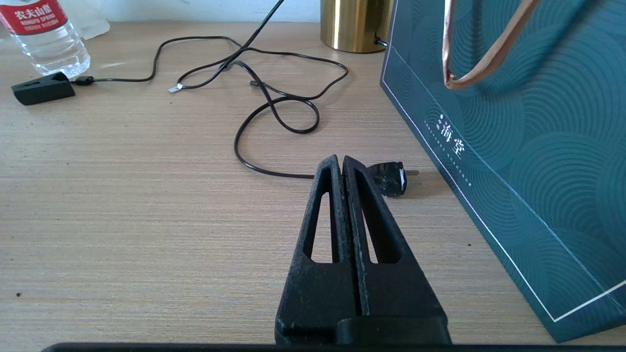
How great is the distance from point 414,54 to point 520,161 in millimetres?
159

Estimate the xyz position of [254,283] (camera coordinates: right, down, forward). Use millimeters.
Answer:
(-44, 79, 235)

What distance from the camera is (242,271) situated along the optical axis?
242 millimetres

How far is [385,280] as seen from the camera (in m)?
0.077

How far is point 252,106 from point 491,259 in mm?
299

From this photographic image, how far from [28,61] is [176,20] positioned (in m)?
0.228

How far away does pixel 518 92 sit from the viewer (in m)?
0.200

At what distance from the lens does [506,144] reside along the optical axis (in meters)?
0.219

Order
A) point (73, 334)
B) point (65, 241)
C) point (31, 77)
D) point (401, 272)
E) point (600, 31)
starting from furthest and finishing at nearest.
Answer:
point (31, 77)
point (65, 241)
point (73, 334)
point (600, 31)
point (401, 272)

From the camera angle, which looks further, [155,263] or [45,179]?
[45,179]

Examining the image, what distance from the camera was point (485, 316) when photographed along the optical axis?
0.727 feet

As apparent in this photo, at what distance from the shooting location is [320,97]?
401 millimetres

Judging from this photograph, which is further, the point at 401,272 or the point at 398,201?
the point at 398,201

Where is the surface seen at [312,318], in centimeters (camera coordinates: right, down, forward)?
(0.0, 3.1, 6.9)

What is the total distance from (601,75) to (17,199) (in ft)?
1.451

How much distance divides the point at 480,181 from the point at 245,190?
0.204m

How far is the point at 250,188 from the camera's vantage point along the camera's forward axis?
0.984ft

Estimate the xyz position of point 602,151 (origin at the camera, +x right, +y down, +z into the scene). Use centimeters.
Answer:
(14.5, -1.3, 15.7)

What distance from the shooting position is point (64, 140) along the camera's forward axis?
34.8 cm

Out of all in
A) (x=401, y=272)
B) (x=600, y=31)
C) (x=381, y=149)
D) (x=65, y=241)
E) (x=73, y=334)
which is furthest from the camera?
(x=381, y=149)

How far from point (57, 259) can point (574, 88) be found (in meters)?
0.368

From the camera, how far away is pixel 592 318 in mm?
179

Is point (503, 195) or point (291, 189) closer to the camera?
point (503, 195)
